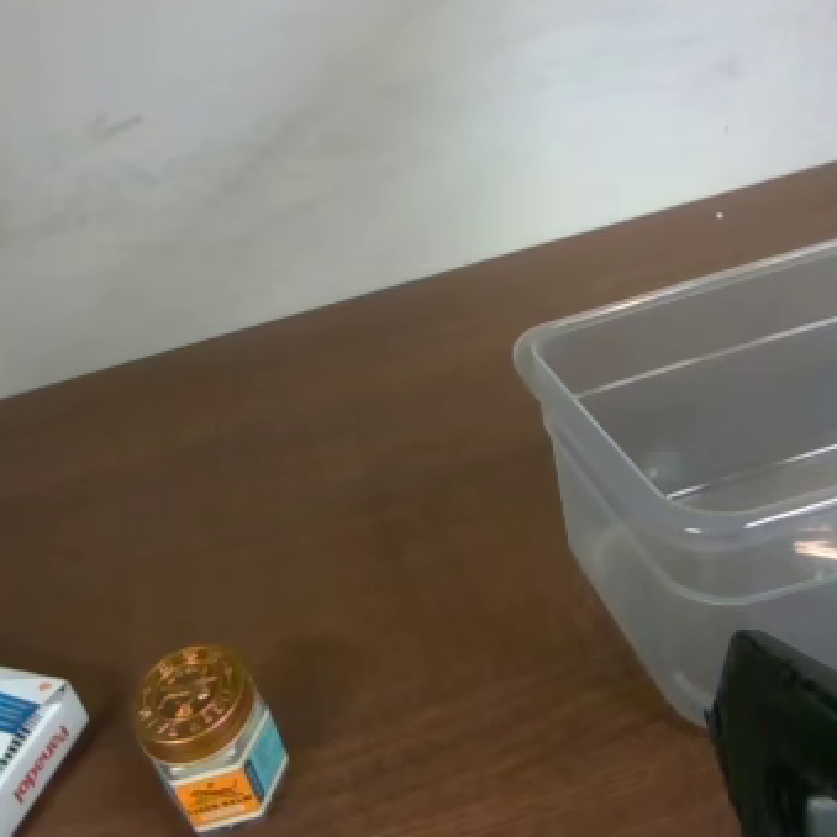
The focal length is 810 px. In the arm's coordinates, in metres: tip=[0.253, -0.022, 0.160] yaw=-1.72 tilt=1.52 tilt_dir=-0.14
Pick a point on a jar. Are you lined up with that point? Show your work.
Jar: pixel (203, 717)
Where the gripper would land if lowered vertically: below the picture
Error right in the picture ~ -0.071 m
Error up in the picture ~ 0.104 m
Picture right, in the arm's axes = (cos(yaw), sin(yaw)) = (cos(-1.72), sin(-1.72)) = (-0.149, -0.989)
Picture up, in the arm's axes = (-sin(yaw), cos(yaw)) = (0.989, -0.149)
Move = error right * picture right + error up * picture up = -0.071 * (-0.149, -0.989) + 0.104 * (0.989, -0.149) = (0.113, 0.055) m
Goal = tip + move = (0.253, -0.022) + (0.113, 0.055) = (0.366, 0.033) m
Length of the move = sqrt(0.113**2 + 0.055**2) = 0.126 m
Lined up (within 0.02 m)? 0.126 >= 0.02, so no
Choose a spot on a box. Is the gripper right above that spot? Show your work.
Box: pixel (13, 709)
Where the gripper would land if lowered vertically: below the picture
Error right in the picture ~ -0.158 m
Error up in the picture ~ 0.137 m
Picture right, in the arm's axes = (cos(yaw), sin(yaw)) = (cos(-1.72), sin(-1.72)) = (-0.149, -0.989)
Picture up, in the arm's axes = (-sin(yaw), cos(yaw)) = (0.989, -0.149)
Move = error right * picture right + error up * picture up = -0.158 * (-0.149, -0.989) + 0.137 * (0.989, -0.149) = (0.159, 0.136) m
Goal = tip + move = (0.253, -0.022) + (0.159, 0.136) = (0.412, 0.114) m
Length of the move = sqrt(0.159**2 + 0.136**2) = 0.209 m
Lined up (within 0.02 m)? 0.209 >= 0.02, so no
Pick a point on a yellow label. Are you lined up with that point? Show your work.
Yellow label: pixel (216, 798)
Where the gripper would land if lowered vertically: below the picture
Error right in the picture ~ -0.075 m
Error up in the picture ~ 0.097 m
Picture right, in the arm's axes = (cos(yaw), sin(yaw)) = (cos(-1.72), sin(-1.72)) = (-0.149, -0.989)
Picture up, in the arm's axes = (-sin(yaw), cos(yaw)) = (0.989, -0.149)
Move = error right * picture right + error up * picture up = -0.075 * (-0.149, -0.989) + 0.097 * (0.989, -0.149) = (0.107, 0.060) m
Goal = tip + move = (0.253, -0.022) + (0.107, 0.060) = (0.360, 0.038) m
Length of the move = sqrt(0.107**2 + 0.060**2) = 0.123 m
Lined up (within 0.02 m)? 0.123 >= 0.02, so no
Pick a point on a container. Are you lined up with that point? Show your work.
Container: pixel (835, 453)
Where the gripper would land if lowered vertically: below the picture
Error right in the picture ~ 0.190 m
Error up in the picture ~ 0.231 m
Picture right, in the arm's axes = (cos(yaw), sin(yaw)) = (cos(-1.72), sin(-1.72)) = (-0.149, -0.989)
Picture up, in the arm's axes = (-sin(yaw), cos(yaw)) = (0.989, -0.149)
Move = error right * picture right + error up * picture up = 0.190 * (-0.149, -0.989) + 0.231 * (0.989, -0.149) = (0.200, -0.222) m
Goal = tip + move = (0.253, -0.022) + (0.200, -0.222) = (0.453, -0.244) m
Length of the move = sqrt(0.200**2 + (-0.222)**2) = 0.299 m
Lined up (within 0.02 m)? 0.299 >= 0.02, so no
